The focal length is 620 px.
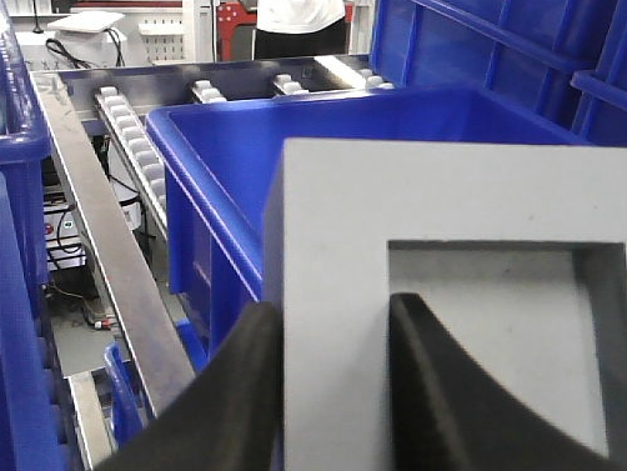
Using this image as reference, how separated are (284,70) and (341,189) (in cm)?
102.4

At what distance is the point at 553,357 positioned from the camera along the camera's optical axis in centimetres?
13.2

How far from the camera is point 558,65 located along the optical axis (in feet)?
2.440

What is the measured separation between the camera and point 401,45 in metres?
1.042

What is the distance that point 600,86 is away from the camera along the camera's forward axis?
677 mm

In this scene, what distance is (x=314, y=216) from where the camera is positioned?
11.5 centimetres

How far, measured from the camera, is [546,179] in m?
0.124

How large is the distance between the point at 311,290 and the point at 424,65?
3.138 ft

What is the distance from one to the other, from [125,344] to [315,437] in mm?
415

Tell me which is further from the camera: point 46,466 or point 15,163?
point 15,163

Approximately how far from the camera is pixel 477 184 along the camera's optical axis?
0.397 ft

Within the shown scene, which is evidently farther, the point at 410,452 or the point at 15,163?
the point at 15,163

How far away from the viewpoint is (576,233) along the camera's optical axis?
124 millimetres

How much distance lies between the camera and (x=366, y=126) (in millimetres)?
589

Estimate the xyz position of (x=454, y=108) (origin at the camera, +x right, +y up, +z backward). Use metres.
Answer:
(0.146, 0.133, -0.629)

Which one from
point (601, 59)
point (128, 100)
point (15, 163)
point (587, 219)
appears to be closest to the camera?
point (587, 219)

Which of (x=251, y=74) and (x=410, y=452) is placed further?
(x=251, y=74)

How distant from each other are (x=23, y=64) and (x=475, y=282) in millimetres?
533

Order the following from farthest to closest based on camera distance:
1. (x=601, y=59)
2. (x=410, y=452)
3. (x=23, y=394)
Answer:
(x=601, y=59)
(x=23, y=394)
(x=410, y=452)

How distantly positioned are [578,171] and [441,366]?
60mm

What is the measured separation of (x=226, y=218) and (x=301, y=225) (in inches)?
10.55

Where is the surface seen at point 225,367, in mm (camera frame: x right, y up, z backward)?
(-13, -19, -92)

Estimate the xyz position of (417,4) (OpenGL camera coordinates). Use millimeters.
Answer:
(169, 376, -970)
